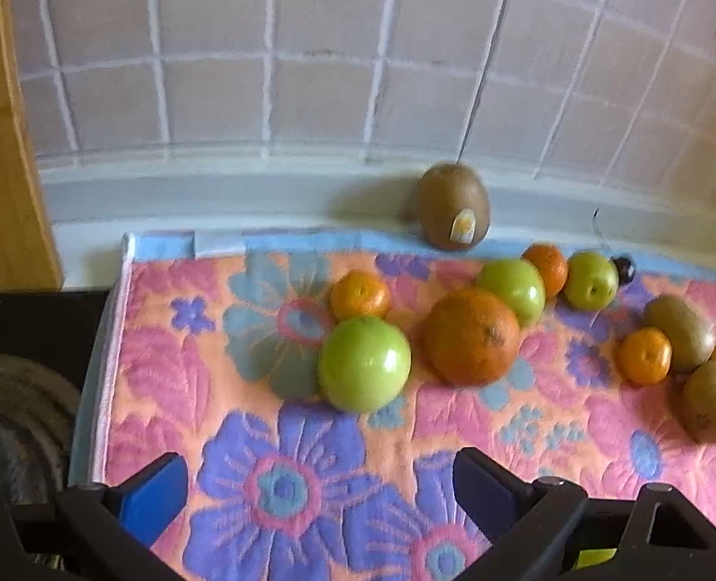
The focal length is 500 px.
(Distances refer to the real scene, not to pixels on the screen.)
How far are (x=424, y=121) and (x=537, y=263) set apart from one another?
13.4cm

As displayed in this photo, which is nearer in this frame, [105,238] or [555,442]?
[555,442]

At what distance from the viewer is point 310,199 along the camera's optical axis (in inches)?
15.11

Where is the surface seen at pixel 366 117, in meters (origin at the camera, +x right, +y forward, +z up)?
(0.008, 0.352, 0.128)

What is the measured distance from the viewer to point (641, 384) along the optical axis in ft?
1.045

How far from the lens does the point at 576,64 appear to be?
0.326 m

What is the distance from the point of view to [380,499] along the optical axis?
0.807 feet

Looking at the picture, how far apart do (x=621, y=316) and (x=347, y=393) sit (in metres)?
0.251

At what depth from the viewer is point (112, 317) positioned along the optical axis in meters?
0.279

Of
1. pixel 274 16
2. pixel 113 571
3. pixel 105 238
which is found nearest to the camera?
pixel 113 571

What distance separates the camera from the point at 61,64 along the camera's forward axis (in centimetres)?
27.2

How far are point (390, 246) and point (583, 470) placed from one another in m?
0.208

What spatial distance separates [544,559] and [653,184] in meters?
0.469

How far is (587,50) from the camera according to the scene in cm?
31.7

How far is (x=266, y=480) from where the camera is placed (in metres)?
0.243

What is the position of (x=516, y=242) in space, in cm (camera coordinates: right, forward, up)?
(13.3, 40.3, 4.2)

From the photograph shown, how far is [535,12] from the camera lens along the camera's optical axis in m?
0.293

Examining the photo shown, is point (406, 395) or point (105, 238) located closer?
point (406, 395)

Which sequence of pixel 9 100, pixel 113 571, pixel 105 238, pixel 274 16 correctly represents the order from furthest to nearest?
pixel 105 238
pixel 274 16
pixel 9 100
pixel 113 571

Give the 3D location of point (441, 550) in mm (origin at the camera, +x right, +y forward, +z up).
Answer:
(46, 232, -134)

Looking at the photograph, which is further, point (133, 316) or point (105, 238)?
point (105, 238)

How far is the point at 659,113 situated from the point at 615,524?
40.5 centimetres

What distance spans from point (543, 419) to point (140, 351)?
0.250m
